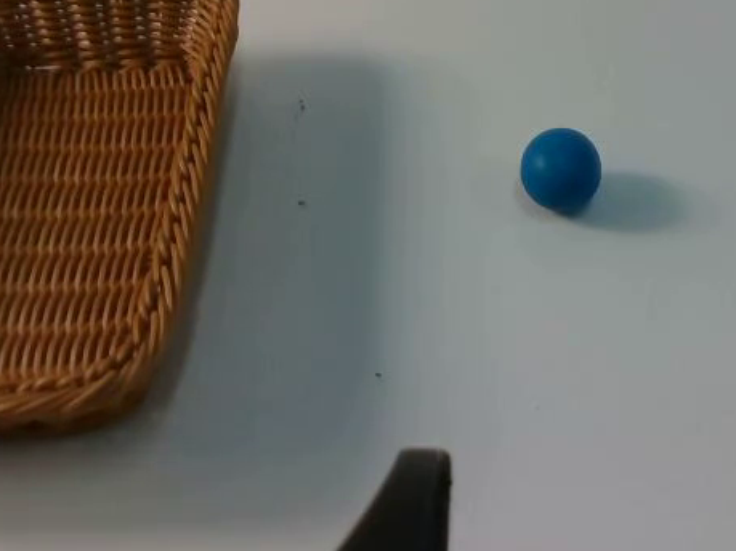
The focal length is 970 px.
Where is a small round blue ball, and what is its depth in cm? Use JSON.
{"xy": [560, 168], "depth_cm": 49.2}
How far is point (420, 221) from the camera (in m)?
0.519
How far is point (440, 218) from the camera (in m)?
0.520
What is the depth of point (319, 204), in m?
0.527
